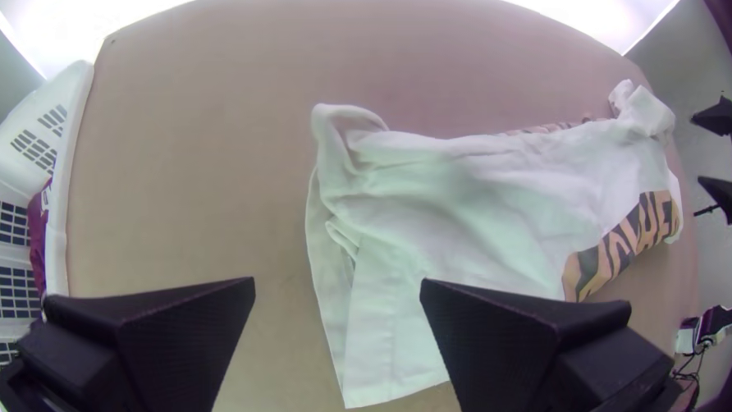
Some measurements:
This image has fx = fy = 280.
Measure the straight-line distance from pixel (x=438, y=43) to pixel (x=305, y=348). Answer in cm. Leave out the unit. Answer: 30.1
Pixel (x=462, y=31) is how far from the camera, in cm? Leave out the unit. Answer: 26.8
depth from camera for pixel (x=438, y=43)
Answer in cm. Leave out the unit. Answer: 25.4
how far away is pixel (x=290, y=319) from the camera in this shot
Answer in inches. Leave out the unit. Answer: 6.7
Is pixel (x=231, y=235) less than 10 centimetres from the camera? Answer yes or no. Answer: no
